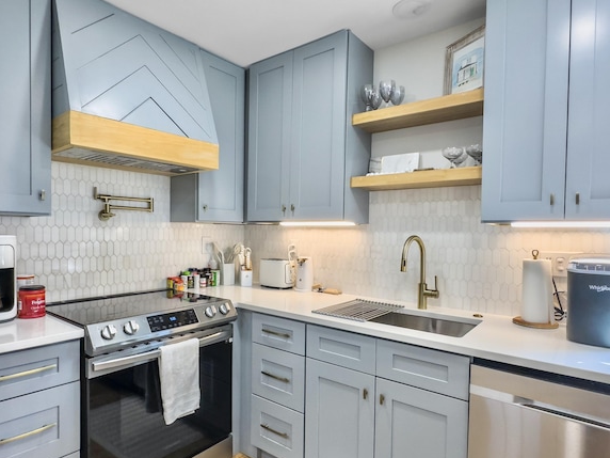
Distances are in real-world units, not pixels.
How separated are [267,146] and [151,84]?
82 cm

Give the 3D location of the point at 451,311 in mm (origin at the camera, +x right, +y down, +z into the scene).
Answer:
(802, 450, 2061)

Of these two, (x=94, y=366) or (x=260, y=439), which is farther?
(x=260, y=439)

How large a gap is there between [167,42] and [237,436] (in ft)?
7.70

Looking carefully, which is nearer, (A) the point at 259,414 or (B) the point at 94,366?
(B) the point at 94,366

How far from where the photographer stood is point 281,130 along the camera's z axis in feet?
8.27

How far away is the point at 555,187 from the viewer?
156 centimetres

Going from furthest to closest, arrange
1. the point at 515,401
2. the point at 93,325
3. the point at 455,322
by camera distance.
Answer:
the point at 455,322, the point at 93,325, the point at 515,401

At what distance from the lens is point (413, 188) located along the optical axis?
2.25m

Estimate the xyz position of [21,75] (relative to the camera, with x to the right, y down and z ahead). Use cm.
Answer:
(-125, -68, 169)

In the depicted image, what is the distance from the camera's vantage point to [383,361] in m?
1.66

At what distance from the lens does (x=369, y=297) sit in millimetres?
2450

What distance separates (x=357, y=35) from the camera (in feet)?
7.45

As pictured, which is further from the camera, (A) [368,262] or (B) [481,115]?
(A) [368,262]

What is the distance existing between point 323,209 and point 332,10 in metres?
1.06

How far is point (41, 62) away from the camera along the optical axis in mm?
1746

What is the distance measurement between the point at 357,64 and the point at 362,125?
1.23 feet

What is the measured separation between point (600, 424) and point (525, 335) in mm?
425

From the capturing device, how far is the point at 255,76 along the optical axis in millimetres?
2683

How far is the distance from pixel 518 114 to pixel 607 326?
91 centimetres

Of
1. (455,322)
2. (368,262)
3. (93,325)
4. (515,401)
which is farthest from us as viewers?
(368,262)

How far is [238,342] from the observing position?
222 centimetres

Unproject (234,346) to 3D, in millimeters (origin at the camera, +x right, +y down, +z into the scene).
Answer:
(-416, 689, 2198)
